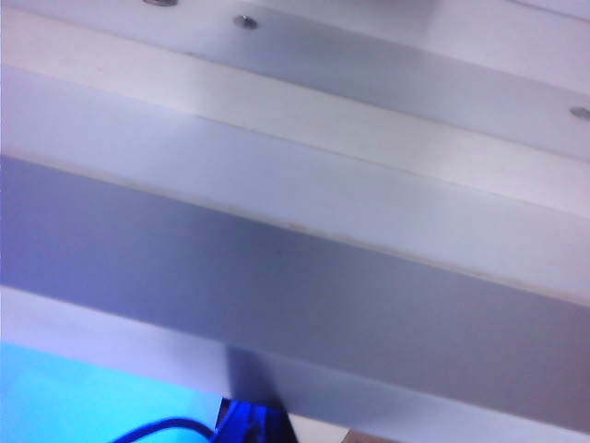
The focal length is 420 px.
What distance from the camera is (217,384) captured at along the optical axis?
0.306ft

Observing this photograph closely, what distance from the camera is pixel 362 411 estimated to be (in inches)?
3.52

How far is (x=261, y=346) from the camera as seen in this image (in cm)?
8.6

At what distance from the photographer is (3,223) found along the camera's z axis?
99 millimetres

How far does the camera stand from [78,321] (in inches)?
3.54

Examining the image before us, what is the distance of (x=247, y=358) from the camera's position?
0.284 feet

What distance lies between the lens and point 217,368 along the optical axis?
3.55 inches

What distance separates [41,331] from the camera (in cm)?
9.4

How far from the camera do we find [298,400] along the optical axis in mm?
90
